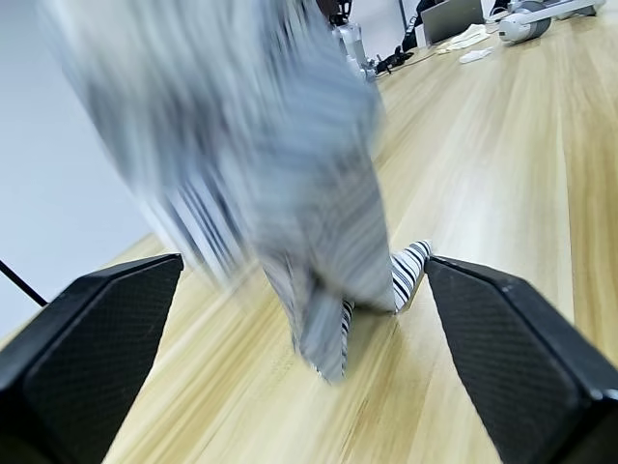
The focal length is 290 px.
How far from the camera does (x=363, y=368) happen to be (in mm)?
233

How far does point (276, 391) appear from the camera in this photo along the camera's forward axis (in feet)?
0.819

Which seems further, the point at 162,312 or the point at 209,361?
the point at 209,361

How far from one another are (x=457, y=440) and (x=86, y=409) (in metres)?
0.193

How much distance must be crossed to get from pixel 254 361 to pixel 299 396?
7.0cm

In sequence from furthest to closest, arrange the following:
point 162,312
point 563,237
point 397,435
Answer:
point 563,237
point 397,435
point 162,312

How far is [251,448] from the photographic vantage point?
8.52 inches

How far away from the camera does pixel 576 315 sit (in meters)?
0.206

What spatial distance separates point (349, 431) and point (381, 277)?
0.353 feet

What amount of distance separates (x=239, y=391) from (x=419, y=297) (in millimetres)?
184

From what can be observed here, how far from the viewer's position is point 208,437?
23.8 cm

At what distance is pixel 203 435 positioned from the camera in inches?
9.49

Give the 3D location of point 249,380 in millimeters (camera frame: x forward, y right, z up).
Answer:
(270, -56, -122)

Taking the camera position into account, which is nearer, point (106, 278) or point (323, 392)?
point (106, 278)

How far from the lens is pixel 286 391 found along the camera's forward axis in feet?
0.806

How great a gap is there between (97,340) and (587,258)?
1.064 ft

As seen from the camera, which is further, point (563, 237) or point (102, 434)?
point (563, 237)

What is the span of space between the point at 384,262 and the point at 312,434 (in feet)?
0.434

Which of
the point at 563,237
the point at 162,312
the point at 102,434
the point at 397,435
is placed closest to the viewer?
the point at 102,434

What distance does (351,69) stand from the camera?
0.408 feet

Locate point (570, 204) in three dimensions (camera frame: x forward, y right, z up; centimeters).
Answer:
(29.3, 26.0, 4.4)

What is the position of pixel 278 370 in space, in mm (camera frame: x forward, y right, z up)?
(266, -29, -112)

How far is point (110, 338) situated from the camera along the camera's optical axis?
0.064 m
